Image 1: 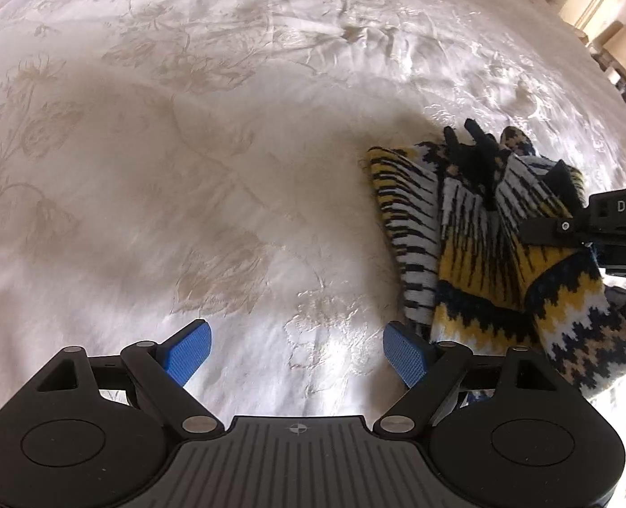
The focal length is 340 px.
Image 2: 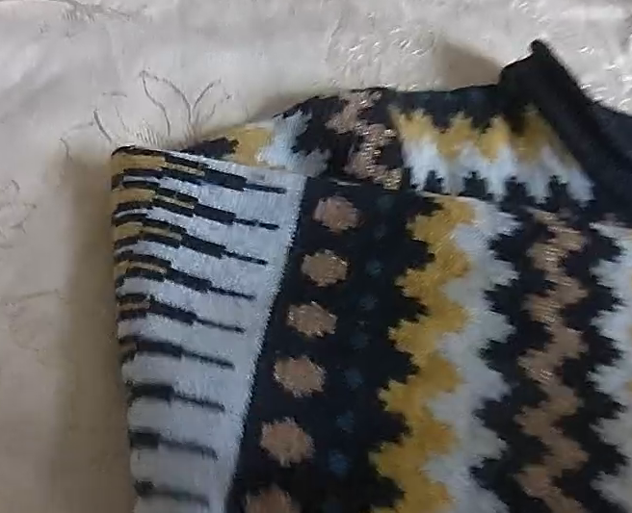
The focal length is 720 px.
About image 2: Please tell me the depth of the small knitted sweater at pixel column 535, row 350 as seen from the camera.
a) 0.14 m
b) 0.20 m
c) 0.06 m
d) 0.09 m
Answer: b)
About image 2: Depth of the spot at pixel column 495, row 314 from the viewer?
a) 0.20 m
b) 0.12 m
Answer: a)
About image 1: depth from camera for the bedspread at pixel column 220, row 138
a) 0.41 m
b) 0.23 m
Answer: b)
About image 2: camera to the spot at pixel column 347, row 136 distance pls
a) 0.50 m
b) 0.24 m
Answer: b)
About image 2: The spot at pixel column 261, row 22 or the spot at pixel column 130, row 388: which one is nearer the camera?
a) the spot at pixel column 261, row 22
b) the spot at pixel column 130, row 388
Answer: b)
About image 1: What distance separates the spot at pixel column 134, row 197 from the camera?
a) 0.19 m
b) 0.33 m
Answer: a)
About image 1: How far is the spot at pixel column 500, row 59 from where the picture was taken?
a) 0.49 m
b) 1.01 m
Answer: a)
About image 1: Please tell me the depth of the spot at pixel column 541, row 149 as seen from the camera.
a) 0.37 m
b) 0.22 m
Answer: a)
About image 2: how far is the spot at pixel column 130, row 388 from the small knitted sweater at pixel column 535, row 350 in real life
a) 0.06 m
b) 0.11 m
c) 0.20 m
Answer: b)
